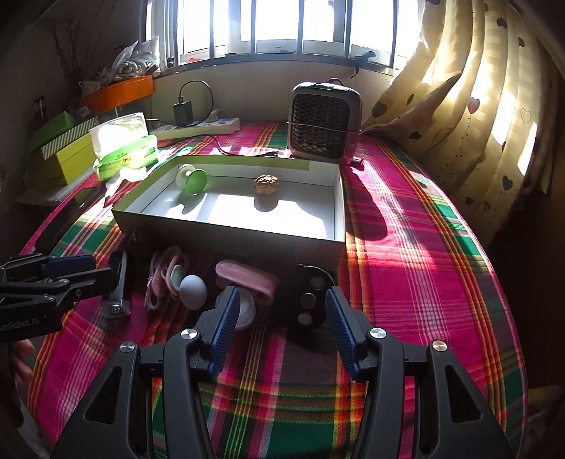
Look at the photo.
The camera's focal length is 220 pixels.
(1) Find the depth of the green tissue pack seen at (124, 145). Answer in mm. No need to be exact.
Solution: Around 327 mm
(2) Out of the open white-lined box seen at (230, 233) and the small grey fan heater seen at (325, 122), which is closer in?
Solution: The open white-lined box
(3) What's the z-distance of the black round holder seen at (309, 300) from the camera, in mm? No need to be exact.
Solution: Around 136 mm
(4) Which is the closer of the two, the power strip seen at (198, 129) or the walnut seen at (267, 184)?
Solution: The walnut
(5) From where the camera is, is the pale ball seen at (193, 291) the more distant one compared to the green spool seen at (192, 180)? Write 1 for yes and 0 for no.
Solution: 0
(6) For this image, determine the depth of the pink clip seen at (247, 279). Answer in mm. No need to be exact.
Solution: Around 150 mm
